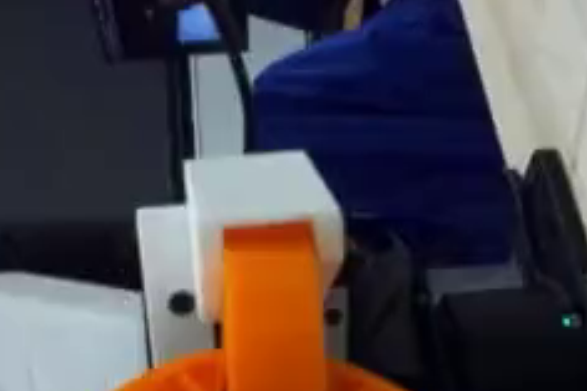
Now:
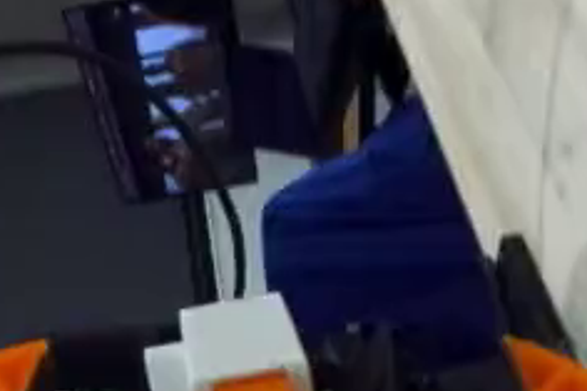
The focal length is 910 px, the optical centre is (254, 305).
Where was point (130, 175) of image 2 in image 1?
[114, 30]
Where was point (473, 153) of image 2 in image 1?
[509, 50]
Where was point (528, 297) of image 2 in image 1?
[557, 221]
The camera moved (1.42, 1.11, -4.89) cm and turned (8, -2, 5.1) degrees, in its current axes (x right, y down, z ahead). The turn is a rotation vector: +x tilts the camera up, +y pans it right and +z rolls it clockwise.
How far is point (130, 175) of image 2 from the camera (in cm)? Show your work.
Match in image 1: (114, 30)
Lens distortion: small
With the camera's turn undone = (114, 30) rotated by (-8, 2, -5.1) degrees = (133, 176)
Parallax in x = 133 − 130 = 3 px, too small to triangulate
Depth ≈ 231.2 cm
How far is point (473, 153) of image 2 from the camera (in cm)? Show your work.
Match in image 1: (509, 50)
Lens distortion: small
With the camera's turn undone = (509, 50) rotated by (-8, 2, -5.1) degrees = (518, 158)
Parallax in x = 518 − 473 = 45 px
Pixels from centre = 518 − 254 = 264 px
Depth = (focal length × move right − pixels from centre × move ahead) ÷ parallax = (910 × 1.42 − 264 × (-4.89)) ÷ 45 = (1292.2 − (-1290.96)) ÷ 45 = 2583.16 ÷ 45 = 57.4 cm
